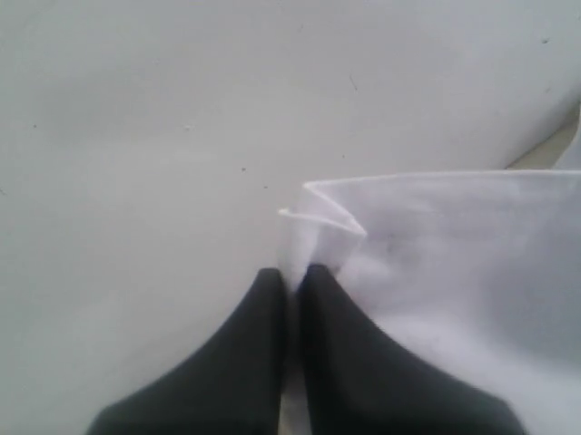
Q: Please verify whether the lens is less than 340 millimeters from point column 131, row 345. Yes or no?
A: Yes
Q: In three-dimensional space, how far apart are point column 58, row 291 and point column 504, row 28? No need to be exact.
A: 235 millimeters
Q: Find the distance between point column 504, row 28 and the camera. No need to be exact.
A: 205 millimeters
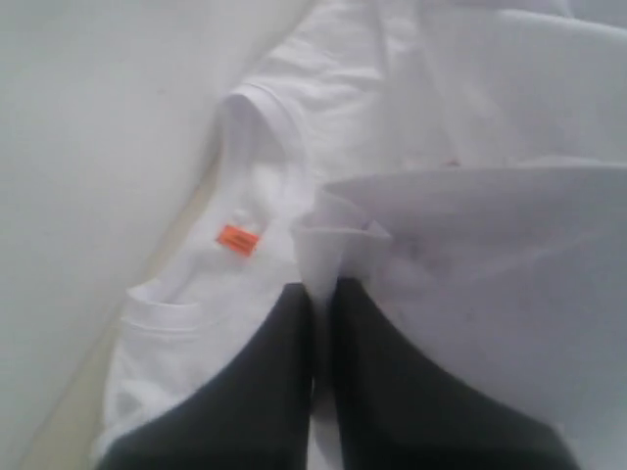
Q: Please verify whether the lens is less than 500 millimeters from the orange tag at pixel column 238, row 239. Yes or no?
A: Yes
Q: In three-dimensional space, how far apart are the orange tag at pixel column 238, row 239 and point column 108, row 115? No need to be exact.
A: 116 millimeters
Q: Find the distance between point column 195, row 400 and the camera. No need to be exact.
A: 66 millimeters
